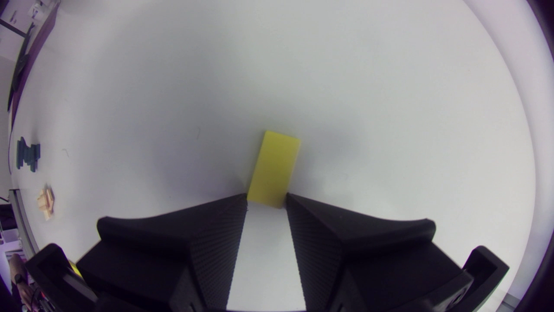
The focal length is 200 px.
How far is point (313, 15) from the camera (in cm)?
12.1
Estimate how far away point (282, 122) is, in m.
0.118
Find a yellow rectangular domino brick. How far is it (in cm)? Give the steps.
Pixel: (279, 148)
Endpoints: (264, 204), (283, 134)
Apparent span = √((283 - 264)² + (204 - 134)²) = 73 px
Physical span ≈ 4.4 cm
Distance = focal length × physical span / apparent span = 200 × 4.4 / 73 = 12.1 cm
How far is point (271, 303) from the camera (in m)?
0.112
